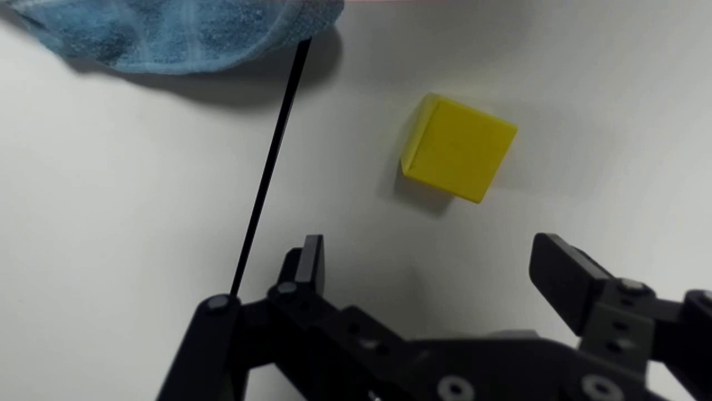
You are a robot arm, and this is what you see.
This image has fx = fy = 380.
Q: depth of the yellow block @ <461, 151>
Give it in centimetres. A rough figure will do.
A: 22 cm
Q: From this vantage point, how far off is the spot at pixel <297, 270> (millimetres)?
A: 129 mm
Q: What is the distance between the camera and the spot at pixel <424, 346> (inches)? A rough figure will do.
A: 3 in
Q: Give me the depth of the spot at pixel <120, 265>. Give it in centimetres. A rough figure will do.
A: 32 cm
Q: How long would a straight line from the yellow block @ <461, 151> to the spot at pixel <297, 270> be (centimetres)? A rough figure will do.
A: 13 cm
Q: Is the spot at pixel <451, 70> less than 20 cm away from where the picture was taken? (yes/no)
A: no
